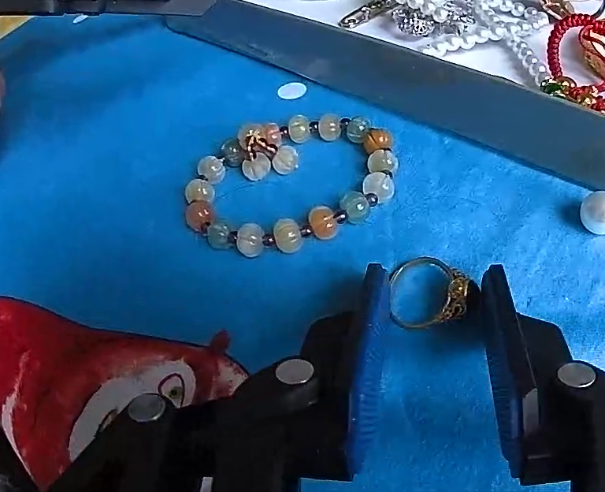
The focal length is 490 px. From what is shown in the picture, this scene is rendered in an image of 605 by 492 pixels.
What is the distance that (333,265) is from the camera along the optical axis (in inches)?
5.63

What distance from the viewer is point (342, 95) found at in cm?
19.4

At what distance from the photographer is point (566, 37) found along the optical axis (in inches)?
7.83

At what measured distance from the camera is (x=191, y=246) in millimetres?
156

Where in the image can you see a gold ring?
(431,293)

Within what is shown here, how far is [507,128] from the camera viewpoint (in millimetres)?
147

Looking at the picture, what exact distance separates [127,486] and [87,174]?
153mm

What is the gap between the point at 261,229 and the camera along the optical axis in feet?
0.490

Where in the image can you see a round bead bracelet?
[289,187]

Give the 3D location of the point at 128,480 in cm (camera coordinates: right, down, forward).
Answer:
(-2.8, 3.6, 6.5)

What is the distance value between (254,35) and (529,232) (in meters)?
0.148

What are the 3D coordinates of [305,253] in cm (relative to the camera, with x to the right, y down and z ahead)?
(0.1, 0.2, 14.7)

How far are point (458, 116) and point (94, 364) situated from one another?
145 mm

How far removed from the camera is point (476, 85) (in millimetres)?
144

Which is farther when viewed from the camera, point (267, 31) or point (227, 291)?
point (267, 31)

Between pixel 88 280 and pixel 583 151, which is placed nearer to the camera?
pixel 583 151

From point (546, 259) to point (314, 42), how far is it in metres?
0.121

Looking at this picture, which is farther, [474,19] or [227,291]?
[474,19]

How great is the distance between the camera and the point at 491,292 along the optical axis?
104 mm
